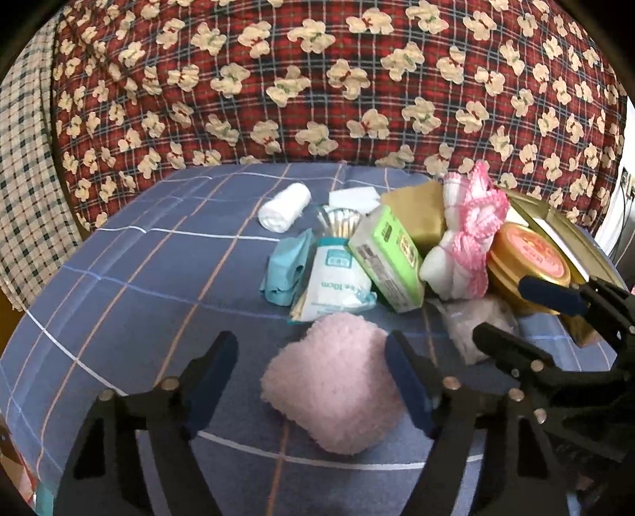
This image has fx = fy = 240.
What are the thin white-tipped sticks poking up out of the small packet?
They look like cotton swabs.
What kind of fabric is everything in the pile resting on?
a blue plaid cloth
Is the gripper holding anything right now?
no, nothing
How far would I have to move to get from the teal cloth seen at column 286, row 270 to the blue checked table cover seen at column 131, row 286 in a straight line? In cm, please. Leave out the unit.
15.5
